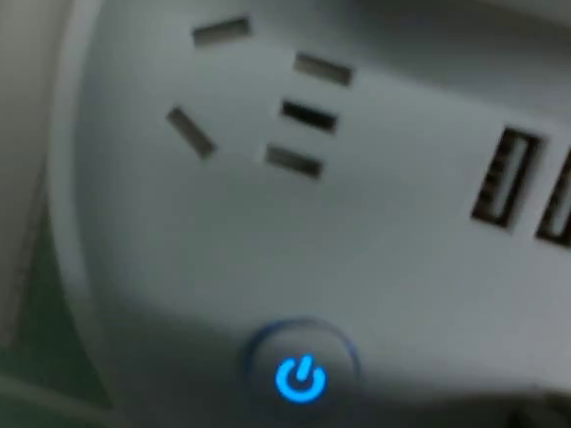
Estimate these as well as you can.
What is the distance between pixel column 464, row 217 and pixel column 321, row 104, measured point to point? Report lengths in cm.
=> Around 2.4cm.
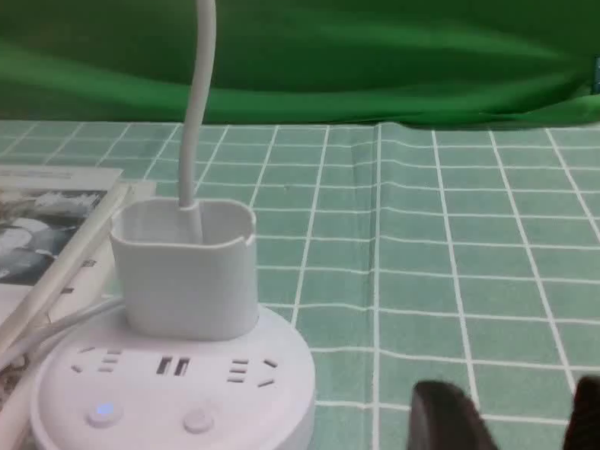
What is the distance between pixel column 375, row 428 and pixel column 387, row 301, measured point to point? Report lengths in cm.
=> Around 10.1cm.
